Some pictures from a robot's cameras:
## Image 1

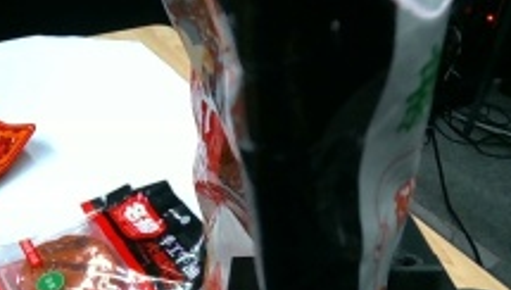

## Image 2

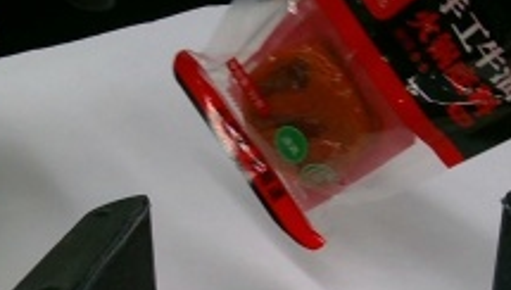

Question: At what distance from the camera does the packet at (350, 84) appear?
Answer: 19.9 cm

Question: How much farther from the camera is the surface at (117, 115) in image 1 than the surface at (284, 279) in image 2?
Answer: 26.1 cm

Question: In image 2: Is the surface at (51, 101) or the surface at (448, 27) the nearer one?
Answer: the surface at (448, 27)

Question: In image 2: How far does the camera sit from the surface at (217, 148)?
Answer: 38.8 cm

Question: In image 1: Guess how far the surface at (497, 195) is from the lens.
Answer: 155.5 cm

